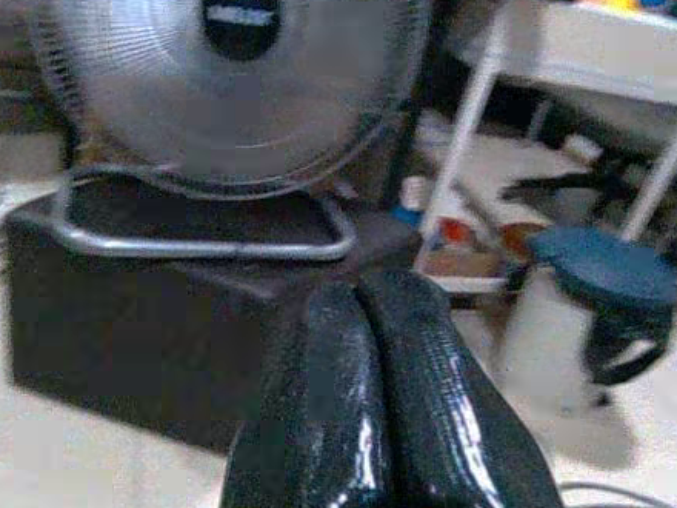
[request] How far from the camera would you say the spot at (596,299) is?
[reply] The depth is 1075 millimeters.
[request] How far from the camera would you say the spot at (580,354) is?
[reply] The depth is 1134 millimeters.
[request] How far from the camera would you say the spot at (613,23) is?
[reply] The depth is 1125 millimeters.
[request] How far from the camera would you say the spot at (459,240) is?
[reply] The depth is 1372 millimeters.
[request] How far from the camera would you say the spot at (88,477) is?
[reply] The depth is 861 millimeters.
